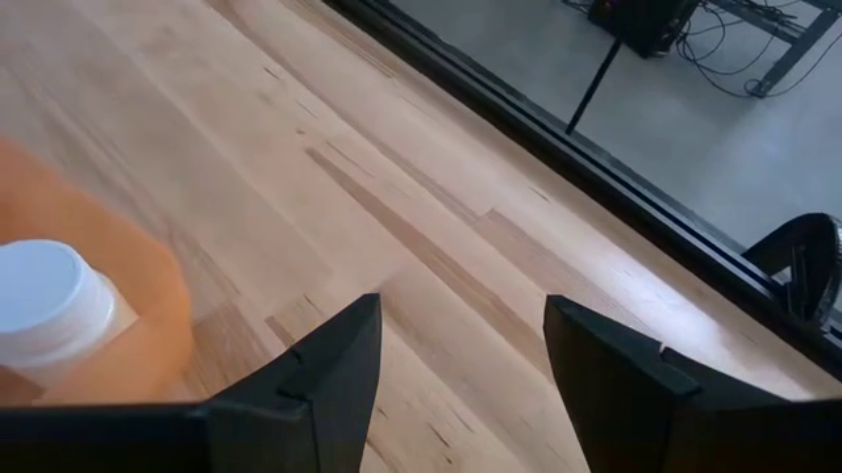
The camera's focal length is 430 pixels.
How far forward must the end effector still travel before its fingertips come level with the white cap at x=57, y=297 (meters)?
0.024 m
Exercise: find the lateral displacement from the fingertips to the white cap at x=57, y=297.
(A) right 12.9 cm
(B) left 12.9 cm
(B) left 12.9 cm
